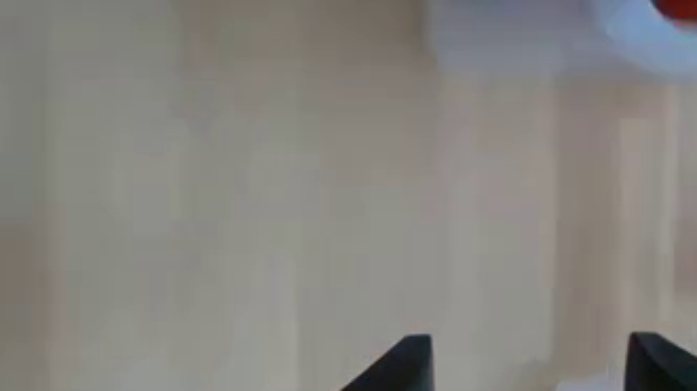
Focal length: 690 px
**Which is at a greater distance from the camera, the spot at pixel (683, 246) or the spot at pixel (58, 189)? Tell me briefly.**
The spot at pixel (683, 246) lies farther out.

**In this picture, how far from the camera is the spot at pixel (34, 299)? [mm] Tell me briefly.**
It's roughly 273 mm from the lens.

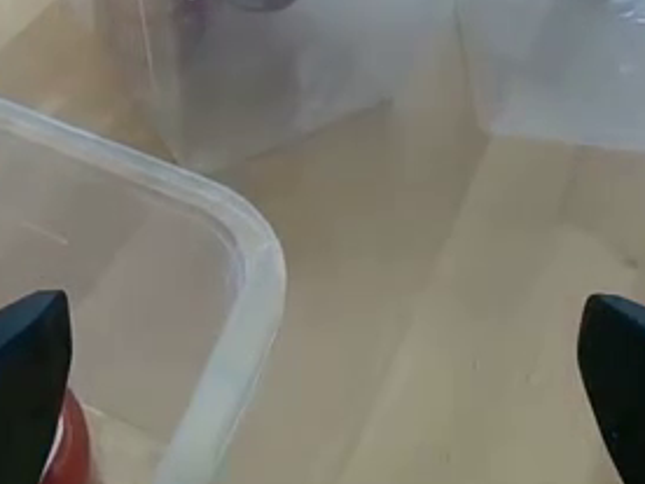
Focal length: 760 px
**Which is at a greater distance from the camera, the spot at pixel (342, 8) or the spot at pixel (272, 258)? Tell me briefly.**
The spot at pixel (342, 8) lies farther out.

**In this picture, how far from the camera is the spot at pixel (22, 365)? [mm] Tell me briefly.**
It's roughly 86 mm from the lens.

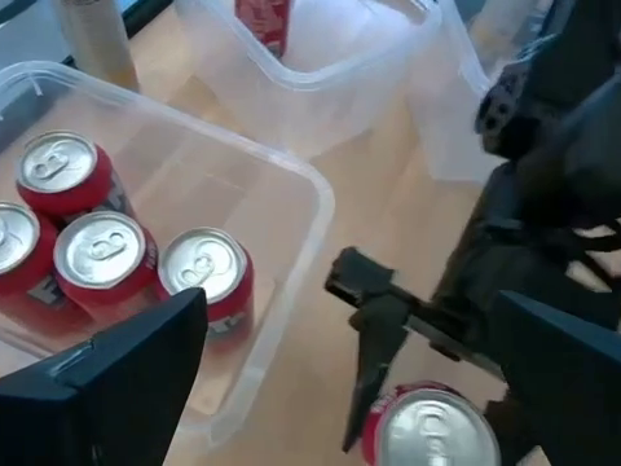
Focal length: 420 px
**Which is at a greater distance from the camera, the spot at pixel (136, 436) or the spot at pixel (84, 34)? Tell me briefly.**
The spot at pixel (84, 34) lies farther out.

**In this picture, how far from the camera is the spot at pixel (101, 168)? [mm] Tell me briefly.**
It's roughly 294 mm from the lens.

